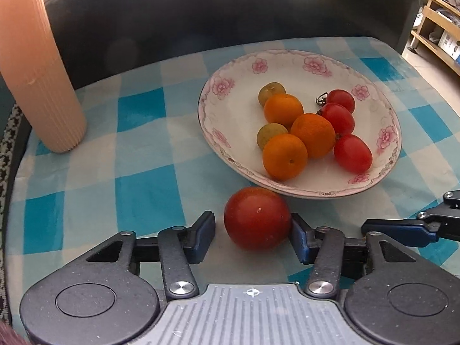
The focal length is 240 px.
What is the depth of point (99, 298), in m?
0.048
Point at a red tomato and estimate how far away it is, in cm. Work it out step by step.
Pixel: (257, 220)
Endpoints: (224, 218), (291, 218)
Size in pixels = 291 - 224 = 67 px
Actual size: about 3.7 cm
Distance from the camera = focal length * actual size / size in pixels = 240 * 3.7 / 67 = 13.3 cm
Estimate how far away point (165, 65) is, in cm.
26.9
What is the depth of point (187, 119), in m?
0.220
